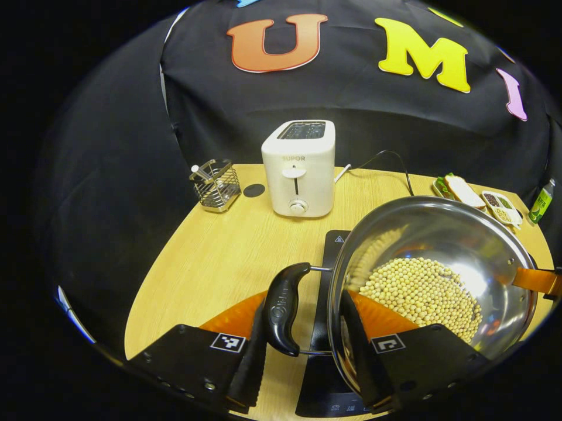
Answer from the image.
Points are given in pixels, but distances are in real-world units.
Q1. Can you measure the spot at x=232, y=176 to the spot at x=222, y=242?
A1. My estimate is 17.1 centimeters.

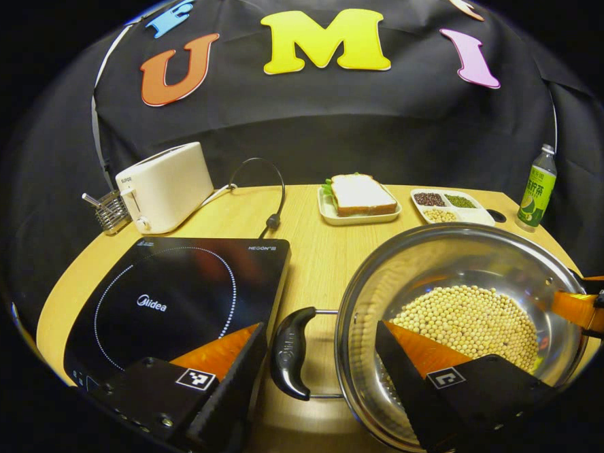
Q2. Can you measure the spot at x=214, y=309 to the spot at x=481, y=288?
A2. My estimate is 29.4 centimeters.

